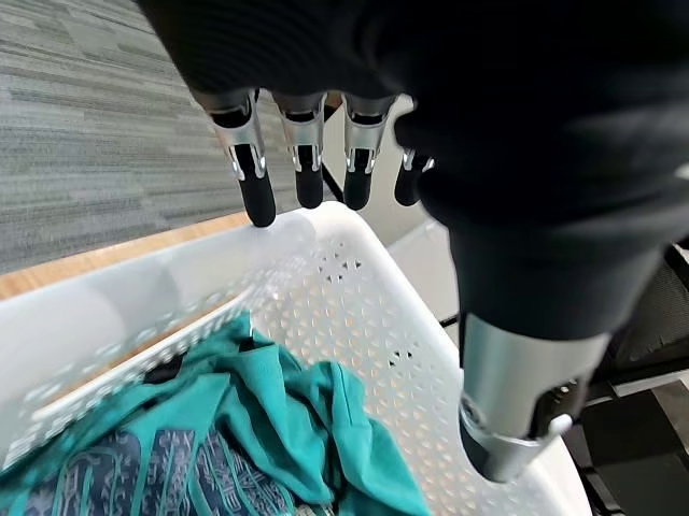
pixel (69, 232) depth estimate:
63.0 centimeters
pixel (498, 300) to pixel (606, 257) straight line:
1.8 centimeters
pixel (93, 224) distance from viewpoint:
67.1 centimeters
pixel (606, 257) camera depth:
5.3 centimeters
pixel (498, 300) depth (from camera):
6.4 centimeters
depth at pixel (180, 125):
103.8 centimeters
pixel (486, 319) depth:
6.9 centimeters
